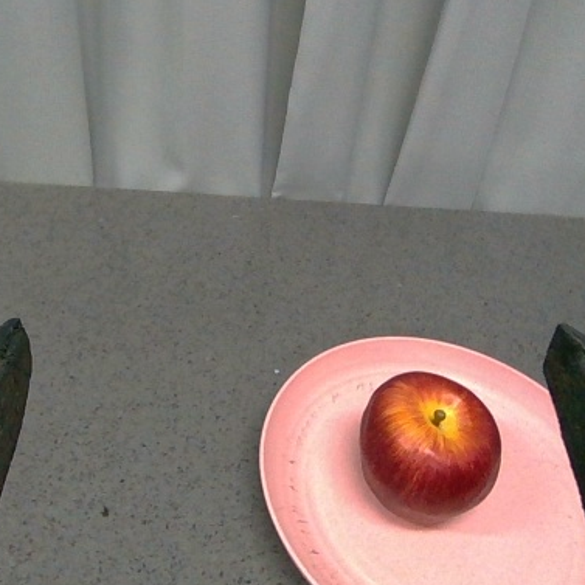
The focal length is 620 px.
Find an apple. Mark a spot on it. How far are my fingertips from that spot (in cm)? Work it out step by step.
Where the fingertips would meet: pixel (288, 342), depth ≈ 10.2 cm
Apple: pixel (429, 444), depth ≈ 33.8 cm
Ahead = object depth − fingertip depth = 33.8 − 10.2 = 23.6 cm
Right of the fingertips ≈ 10.1 cm
Down from the fingertips ≈ 9.9 cm
Distance = √(ahead² + right² + down²) = √(23.6² + 10.1² + 9.9²) = 27.5 cm
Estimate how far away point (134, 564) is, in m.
0.346
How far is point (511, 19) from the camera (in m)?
0.573
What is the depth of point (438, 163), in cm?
66.1
